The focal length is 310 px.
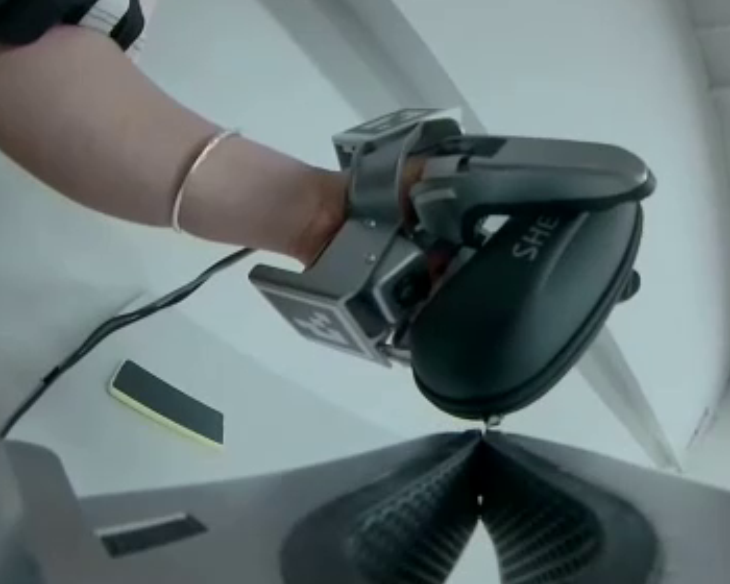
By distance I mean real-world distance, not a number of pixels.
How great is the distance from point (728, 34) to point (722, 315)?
89.42 inches

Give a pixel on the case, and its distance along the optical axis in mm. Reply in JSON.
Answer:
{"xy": [524, 295], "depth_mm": 105}

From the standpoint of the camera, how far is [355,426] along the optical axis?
862 millimetres

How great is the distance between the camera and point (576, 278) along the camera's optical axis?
103 millimetres

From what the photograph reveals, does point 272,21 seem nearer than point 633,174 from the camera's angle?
No

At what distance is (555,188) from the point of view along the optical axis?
0.10 meters

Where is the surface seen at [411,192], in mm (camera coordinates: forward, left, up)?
(146, -21, 47)

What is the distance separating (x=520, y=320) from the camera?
0.10 metres

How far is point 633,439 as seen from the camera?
1615 mm

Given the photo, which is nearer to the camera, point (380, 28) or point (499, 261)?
point (499, 261)

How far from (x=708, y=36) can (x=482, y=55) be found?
1.54 metres

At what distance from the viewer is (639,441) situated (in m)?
1.68

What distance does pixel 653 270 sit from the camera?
0.93 m

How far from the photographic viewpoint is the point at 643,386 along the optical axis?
3.723 ft

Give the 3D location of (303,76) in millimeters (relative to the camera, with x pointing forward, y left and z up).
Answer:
(612, 157, 441)

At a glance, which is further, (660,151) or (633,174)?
(660,151)

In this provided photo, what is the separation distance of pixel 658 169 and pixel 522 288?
1334 mm

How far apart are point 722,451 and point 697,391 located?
1864mm
